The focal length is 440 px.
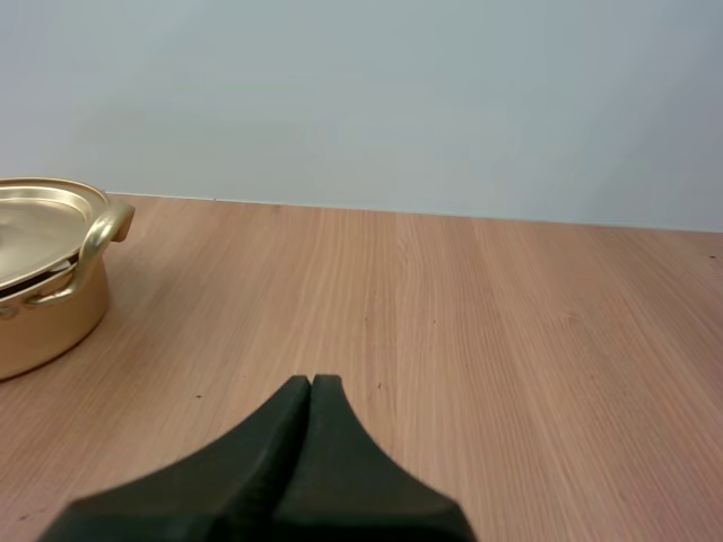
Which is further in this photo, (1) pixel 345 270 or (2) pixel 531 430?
(1) pixel 345 270

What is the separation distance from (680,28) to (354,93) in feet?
0.954

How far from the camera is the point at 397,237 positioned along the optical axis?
43.7 centimetres

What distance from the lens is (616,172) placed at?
1.479ft

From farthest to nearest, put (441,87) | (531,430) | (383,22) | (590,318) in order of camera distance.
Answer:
(441,87) > (383,22) > (590,318) > (531,430)

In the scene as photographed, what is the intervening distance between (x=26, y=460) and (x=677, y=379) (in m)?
0.398

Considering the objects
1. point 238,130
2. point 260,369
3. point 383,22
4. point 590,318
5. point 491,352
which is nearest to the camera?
point 260,369

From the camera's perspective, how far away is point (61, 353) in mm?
289

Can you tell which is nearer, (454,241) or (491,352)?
(491,352)

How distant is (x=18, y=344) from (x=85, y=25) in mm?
304

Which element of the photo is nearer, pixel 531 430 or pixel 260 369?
pixel 531 430

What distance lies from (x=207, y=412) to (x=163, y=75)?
1.085 ft

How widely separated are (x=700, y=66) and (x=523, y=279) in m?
0.254

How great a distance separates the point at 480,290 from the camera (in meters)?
0.371

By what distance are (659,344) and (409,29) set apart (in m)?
0.331

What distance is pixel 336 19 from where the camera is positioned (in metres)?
0.384

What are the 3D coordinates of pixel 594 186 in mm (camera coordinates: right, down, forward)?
(244, -94, 460)

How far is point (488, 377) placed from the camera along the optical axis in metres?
0.290

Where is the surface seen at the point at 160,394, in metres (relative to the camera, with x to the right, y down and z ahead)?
(-0.125, 0.073, 0.267)

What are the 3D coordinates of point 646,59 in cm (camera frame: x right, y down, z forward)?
(25.6, -19.6, 39.2)

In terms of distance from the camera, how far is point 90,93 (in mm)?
428

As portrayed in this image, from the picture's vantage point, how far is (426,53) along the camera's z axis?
39.6 cm

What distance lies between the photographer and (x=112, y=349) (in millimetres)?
297
